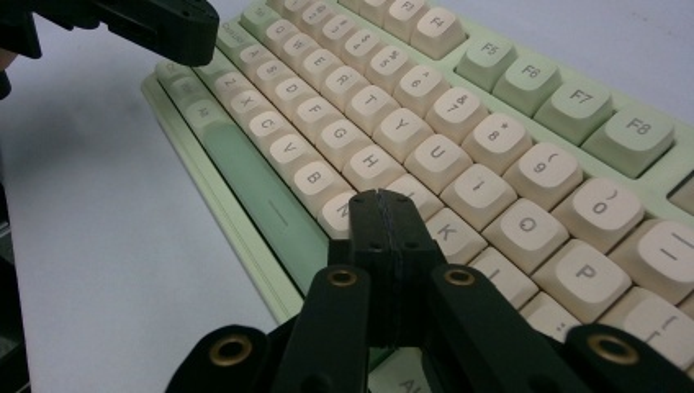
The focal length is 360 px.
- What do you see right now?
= I see a green and cream keyboard on a pale surface, with my black gripper in front of it and another black mechanical part at the upper left.
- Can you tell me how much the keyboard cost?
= No, I can't tell its price from what I see.
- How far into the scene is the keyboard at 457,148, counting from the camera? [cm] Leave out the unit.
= 12.3
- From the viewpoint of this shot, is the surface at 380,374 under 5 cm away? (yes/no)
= no
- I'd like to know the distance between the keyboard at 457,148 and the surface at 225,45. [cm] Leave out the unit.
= 13.9
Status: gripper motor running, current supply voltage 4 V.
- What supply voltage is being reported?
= The reported supply voltage is 4 V.
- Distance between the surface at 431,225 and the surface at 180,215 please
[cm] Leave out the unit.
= 12.2
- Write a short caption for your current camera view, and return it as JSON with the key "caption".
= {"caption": "A black gripper over a pastel keyboard"}
